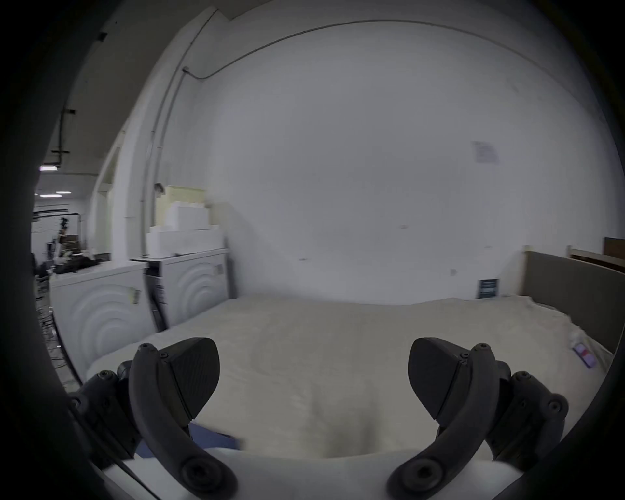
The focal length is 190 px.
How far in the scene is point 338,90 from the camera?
3.345 ft

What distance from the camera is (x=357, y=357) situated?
562 millimetres

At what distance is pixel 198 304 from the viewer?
1.049m

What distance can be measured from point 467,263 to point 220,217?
1847 millimetres

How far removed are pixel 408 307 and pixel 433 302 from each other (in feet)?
0.651

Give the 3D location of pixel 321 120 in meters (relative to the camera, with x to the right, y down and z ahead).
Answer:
(0.056, -0.909, 1.088)

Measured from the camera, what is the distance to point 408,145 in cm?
93.3

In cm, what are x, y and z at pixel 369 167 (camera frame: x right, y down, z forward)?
(35.0, -51.3, 103.2)

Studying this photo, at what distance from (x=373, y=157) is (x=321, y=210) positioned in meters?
0.479

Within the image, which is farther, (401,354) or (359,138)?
(359,138)

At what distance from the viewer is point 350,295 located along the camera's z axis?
1.146 m

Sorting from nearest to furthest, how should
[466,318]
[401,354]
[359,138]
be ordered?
[401,354] → [466,318] → [359,138]

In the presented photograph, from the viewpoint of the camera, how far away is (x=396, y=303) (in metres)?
1.048

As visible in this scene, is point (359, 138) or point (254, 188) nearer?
point (359, 138)

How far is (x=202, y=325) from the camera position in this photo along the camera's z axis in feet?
2.479

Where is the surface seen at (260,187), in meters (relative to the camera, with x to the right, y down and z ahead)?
(-0.391, -0.471, 1.280)

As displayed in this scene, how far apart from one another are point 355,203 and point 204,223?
3.486 ft

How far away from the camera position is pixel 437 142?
33.90 inches

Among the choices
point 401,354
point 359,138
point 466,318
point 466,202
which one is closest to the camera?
point 401,354

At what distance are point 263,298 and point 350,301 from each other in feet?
1.915

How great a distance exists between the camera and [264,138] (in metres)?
1.233

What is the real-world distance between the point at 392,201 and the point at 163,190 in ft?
5.291
